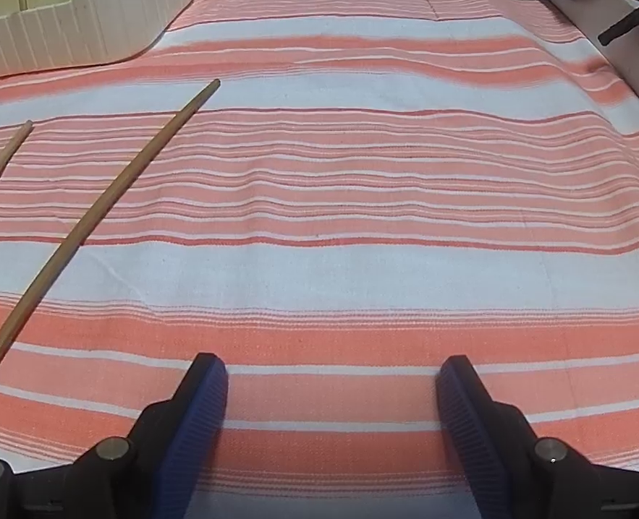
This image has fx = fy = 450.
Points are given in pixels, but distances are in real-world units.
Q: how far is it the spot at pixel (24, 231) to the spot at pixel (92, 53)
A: Around 14.1 centimeters.
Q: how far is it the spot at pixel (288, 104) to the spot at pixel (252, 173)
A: Around 5.0 centimeters.
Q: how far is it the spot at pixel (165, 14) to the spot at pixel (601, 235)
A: Around 29.4 centimeters.
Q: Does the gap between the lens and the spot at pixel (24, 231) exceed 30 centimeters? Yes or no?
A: No.
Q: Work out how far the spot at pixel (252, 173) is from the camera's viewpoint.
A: Around 17.6 centimeters.
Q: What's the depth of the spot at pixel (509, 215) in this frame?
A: Around 16.2 centimeters.
